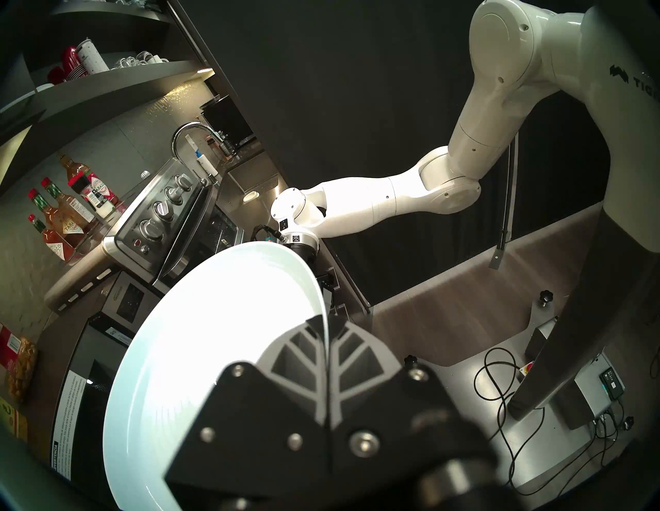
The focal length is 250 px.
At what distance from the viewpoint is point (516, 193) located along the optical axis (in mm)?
1091

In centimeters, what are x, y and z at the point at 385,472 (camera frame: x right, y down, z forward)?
(1.2, 4.5, 4.5)

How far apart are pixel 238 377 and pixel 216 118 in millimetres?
2117

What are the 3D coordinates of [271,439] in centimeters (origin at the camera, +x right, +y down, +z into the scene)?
(-1.3, 4.3, 5.4)

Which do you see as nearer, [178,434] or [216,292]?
[178,434]

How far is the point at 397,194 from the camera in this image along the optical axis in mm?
472

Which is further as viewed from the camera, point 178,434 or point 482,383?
point 482,383

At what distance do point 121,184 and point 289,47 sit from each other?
84.9 centimetres

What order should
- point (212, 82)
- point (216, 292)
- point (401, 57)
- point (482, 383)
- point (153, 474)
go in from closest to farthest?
1. point (153, 474)
2. point (216, 292)
3. point (401, 57)
4. point (482, 383)
5. point (212, 82)

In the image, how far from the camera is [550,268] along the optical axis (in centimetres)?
118.2

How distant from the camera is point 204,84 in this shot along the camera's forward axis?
2.37m

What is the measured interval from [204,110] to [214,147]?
0.28m

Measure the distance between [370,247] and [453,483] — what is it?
1117 millimetres

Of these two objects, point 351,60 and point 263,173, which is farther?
point 263,173

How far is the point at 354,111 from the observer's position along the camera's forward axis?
0.69 meters

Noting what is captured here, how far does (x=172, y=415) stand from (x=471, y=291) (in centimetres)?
146.3

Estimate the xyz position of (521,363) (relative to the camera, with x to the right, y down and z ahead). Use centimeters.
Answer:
(77.7, 44.1, 88.9)

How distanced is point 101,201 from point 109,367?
0.40 m

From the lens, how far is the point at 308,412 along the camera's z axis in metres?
0.06

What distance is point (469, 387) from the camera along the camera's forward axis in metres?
0.94

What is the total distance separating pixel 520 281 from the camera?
3.997ft

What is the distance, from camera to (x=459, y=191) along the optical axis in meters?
0.44

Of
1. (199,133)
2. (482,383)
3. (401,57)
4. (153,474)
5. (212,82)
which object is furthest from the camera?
(212,82)
